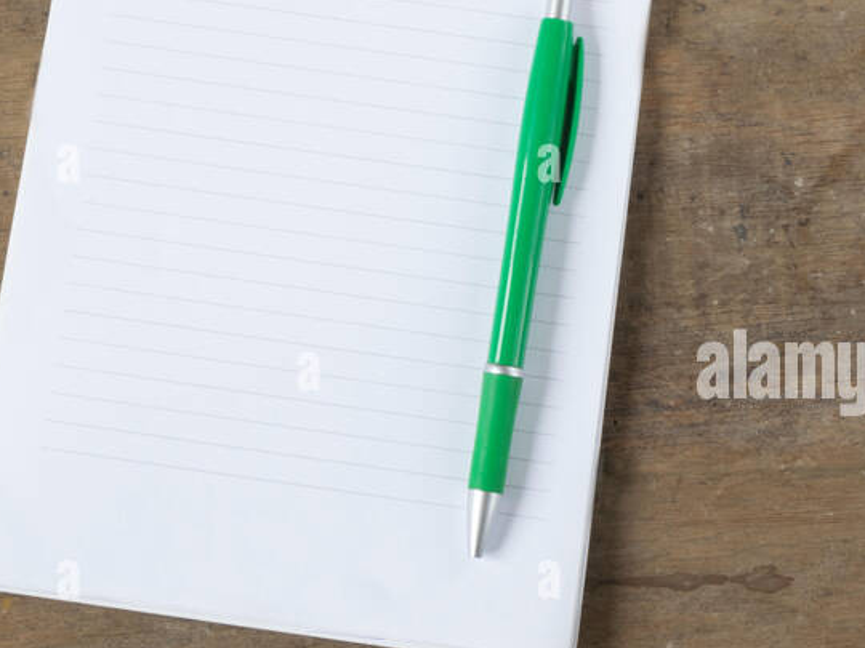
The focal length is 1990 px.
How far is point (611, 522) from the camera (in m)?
0.50
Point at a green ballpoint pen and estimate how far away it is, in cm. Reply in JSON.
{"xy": [524, 248], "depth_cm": 48.7}
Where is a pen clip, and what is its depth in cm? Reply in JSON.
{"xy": [569, 119], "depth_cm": 49.2}
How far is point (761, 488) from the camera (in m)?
0.50
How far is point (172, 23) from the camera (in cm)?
50.4
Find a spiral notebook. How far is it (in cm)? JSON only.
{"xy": [311, 213], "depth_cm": 50.0}
